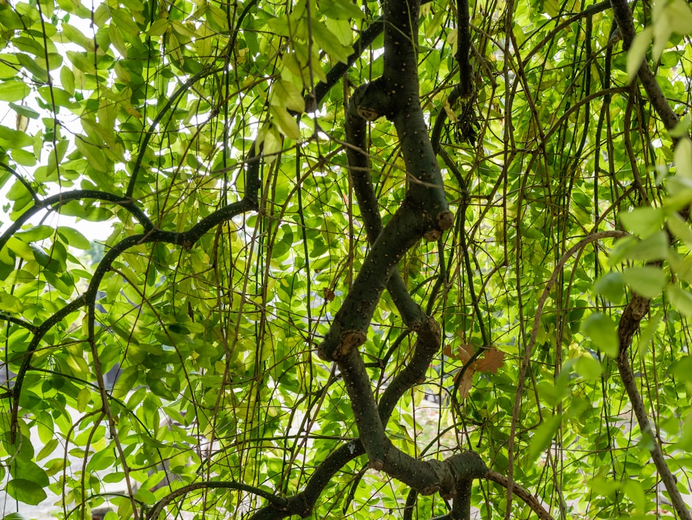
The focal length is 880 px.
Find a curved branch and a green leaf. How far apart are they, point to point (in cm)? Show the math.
Curved branch: pixel (371, 204), depth ≈ 129.4 cm
Green leaf: pixel (638, 52), depth ≈ 77.9 cm
Difference across the image ≈ 24.5 cm
Depth difference = 129.4 - 77.9 = 51.5 cm
Distance = √(difference across the image² + depth difference²) = √(24.5² + 51.5²) = 57.0 cm
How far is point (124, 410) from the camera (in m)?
1.667
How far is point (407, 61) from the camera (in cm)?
116.1
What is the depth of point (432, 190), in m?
1.115
